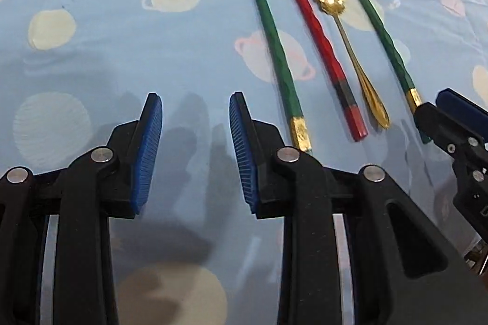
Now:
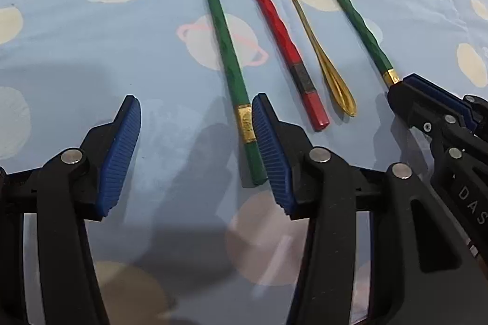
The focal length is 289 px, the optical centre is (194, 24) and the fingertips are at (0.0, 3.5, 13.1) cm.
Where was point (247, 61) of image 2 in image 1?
[298, 76]
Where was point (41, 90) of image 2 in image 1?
[102, 97]
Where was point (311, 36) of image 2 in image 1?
[351, 54]
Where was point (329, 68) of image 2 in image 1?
[367, 85]
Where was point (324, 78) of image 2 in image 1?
[363, 94]
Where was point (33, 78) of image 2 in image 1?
[91, 85]
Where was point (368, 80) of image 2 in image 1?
[396, 97]
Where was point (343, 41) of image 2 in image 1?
[376, 60]
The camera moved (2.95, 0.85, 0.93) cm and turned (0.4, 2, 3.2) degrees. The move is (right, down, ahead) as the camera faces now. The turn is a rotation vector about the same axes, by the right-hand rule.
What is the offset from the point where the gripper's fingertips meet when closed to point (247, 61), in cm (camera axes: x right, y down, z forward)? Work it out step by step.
Same point in image 1: (298, 76)
Lens distortion: too large to triangulate
Estimated depth ≈ 15.9 cm
Right of the camera = (x - centre x) · depth / focal length = (247 - 194) · 15.9 / 289 = 2.9 cm
Down from the camera = (y - centre y) · depth / focal length = (61 - 24) · 15.9 / 289 = 2.0 cm
From the fingertips = (right, down, depth) - fingertips = (2.9, 2.0, 15.9) - (0.0, 3.5, 13.1) = (2.9, -1.5, 2.8) cm
If I closed now, would that point be between the fingertips? no
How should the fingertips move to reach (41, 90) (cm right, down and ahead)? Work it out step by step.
Same point in image 1: (102, 97)
Lens distortion: too large to triangulate
Estimated depth ≈ 14.0 cm
Right of the camera ≈ -8.4 cm
Down from the camera ≈ 3.6 cm
From the fingertips = (right, down, depth) - fingertips = (-8.4, 3.6, 14.0) - (0.0, 3.5, 13.1) = (-8.4, 0.1, 0.9) cm
If I closed now, would that point be between the fingertips? no
